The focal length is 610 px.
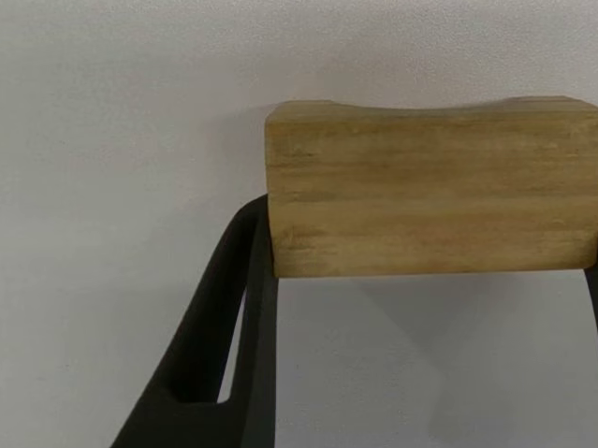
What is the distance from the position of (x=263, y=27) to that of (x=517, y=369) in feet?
0.318

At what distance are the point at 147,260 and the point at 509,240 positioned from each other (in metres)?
0.078

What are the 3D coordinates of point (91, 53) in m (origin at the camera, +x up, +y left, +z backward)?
(0.033, 0.040, -0.126)

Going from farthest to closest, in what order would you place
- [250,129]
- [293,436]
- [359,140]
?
1. [293,436]
2. [250,129]
3. [359,140]

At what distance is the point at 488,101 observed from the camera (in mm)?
122

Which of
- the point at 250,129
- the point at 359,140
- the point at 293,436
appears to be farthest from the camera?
the point at 293,436

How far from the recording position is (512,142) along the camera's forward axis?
10.4 centimetres

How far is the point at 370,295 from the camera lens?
13.7 centimetres

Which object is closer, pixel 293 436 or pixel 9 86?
pixel 9 86

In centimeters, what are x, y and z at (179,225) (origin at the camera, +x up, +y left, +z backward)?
(0.0, 2.5, -13.6)

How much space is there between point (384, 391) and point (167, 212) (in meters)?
0.065

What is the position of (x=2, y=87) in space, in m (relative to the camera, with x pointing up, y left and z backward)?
(0.027, 0.058, -0.130)

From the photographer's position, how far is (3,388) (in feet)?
0.495

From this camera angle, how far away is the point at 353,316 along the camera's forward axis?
0.456 feet

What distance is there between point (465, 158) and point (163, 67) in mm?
63

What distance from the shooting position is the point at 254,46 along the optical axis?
0.123 m

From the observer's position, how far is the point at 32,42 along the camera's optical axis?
127mm

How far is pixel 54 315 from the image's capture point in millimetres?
144

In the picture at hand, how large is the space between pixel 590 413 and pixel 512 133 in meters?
0.084

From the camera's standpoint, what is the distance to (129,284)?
14.1 centimetres

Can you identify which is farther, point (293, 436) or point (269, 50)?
point (293, 436)

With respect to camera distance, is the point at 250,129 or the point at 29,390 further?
the point at 29,390
